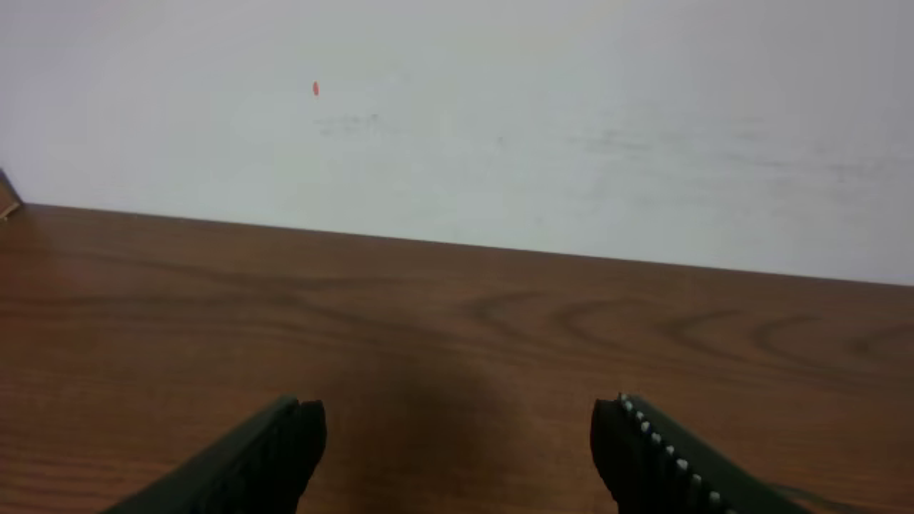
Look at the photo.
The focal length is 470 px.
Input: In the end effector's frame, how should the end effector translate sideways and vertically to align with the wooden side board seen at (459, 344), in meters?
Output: Move the gripper 0.002 m to the left and 0.196 m down.
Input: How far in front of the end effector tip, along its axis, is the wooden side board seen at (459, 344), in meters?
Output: Around 0.289 m to go.
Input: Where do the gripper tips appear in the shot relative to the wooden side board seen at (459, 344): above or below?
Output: In the shot, the gripper tips are below the wooden side board seen at (459, 344).
